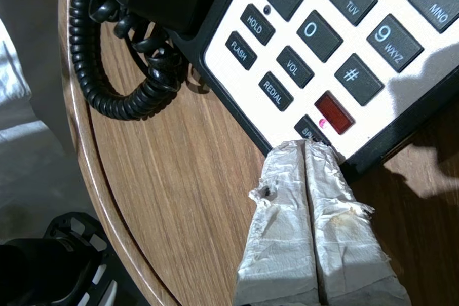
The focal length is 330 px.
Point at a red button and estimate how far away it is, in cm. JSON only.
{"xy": [339, 118], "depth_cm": 11.5}
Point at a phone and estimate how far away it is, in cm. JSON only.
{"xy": [332, 65], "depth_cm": 11.1}
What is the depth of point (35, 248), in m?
0.425
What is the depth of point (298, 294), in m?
0.070
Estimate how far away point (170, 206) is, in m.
0.222
